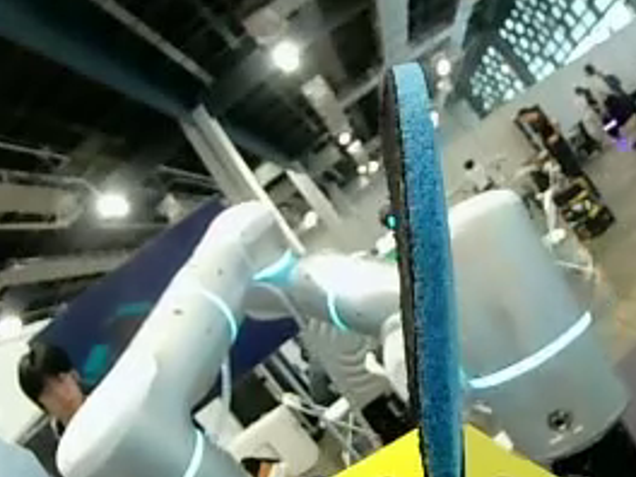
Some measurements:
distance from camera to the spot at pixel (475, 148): 664cm
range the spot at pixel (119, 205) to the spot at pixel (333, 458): 506cm
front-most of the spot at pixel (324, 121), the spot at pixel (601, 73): the spot at pixel (601, 73)
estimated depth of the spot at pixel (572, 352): 29cm
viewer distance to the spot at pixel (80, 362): 184cm
